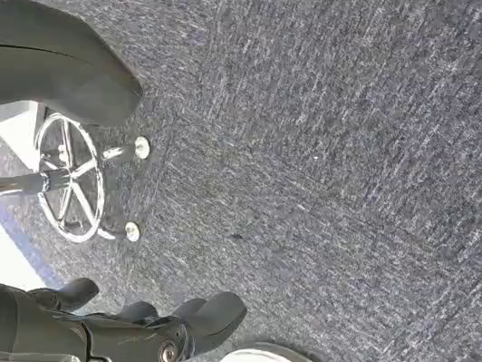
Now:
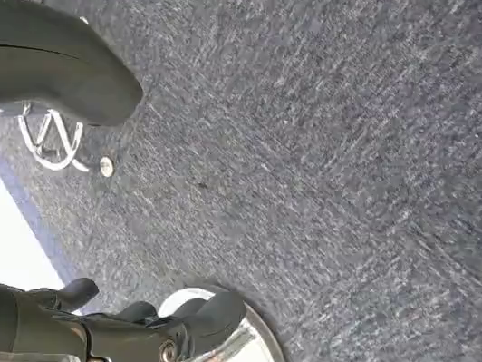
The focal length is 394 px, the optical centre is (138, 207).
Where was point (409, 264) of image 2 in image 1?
out of view
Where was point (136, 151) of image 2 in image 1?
[161, 211]
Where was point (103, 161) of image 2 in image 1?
[128, 226]
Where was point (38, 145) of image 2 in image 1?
[60, 220]
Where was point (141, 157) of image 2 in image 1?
[167, 216]
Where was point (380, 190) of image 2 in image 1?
[438, 213]
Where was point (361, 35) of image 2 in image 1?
[379, 60]
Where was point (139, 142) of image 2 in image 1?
[163, 202]
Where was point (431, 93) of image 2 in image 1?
[473, 103]
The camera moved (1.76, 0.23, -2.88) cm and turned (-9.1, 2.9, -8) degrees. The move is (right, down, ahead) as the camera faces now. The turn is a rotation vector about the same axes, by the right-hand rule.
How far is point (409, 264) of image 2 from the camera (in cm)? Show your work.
Match in image 1: out of view, so can't triangulate
Depth: about 48.6 cm
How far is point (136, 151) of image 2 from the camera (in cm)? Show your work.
Match in image 1: (161, 211)
Lens distortion: small
Without the rotation = (161, 211) rotated by (9.1, -2.9, 8) degrees = (145, 150)
Shift in x = 145 - 136 = 9 px, too small to triangulate
Depth: about 81.5 cm
